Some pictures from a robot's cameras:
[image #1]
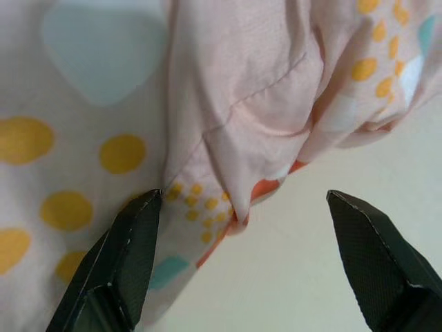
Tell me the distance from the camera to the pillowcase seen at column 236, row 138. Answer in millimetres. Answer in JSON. {"answer_mm": 93}
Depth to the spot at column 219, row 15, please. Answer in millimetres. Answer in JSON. {"answer_mm": 73}
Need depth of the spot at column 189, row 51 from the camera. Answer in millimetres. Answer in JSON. {"answer_mm": 74}
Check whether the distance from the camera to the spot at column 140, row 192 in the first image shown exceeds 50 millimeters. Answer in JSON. {"answer": true}
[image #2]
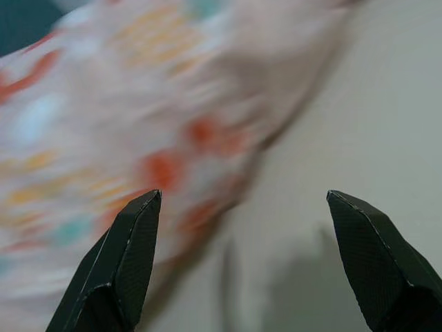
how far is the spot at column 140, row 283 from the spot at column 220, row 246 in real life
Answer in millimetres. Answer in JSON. {"answer_mm": 145}
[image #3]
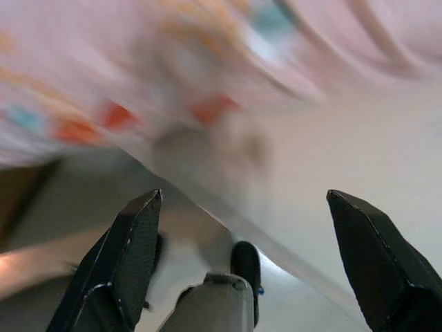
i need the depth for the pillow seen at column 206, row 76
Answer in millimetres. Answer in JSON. {"answer_mm": 179}
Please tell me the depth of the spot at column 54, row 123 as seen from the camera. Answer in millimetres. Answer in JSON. {"answer_mm": 192}
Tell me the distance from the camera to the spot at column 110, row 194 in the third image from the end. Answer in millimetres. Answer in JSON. {"answer_mm": 94}
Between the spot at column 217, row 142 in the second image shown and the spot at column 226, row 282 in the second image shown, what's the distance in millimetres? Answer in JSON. {"answer_mm": 104}
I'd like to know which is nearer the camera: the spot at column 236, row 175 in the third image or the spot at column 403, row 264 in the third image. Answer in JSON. {"answer": "spot at column 403, row 264 in the third image"}
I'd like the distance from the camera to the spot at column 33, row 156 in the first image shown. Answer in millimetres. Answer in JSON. {"answer_mm": 76}
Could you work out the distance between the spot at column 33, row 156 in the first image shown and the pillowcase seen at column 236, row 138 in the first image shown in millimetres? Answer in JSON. {"answer_mm": 60}
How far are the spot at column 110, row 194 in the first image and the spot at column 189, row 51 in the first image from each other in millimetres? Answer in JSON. {"answer_mm": 54}
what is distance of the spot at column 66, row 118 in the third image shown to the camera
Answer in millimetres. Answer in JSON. {"answer_mm": 188}
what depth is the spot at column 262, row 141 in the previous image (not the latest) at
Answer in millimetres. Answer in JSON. {"answer_mm": 238}
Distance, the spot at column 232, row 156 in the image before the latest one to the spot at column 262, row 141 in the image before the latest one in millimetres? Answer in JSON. {"answer_mm": 36}
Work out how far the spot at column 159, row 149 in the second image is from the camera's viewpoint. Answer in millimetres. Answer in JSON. {"answer_mm": 181}
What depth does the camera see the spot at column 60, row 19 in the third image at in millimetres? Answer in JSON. {"answer_mm": 135}
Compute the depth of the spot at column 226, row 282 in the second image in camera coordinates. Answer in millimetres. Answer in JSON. {"answer_mm": 202}
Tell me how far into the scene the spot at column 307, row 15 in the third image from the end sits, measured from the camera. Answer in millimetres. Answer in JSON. {"answer_mm": 91}
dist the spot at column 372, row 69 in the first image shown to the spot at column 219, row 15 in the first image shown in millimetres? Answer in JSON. {"answer_mm": 71}
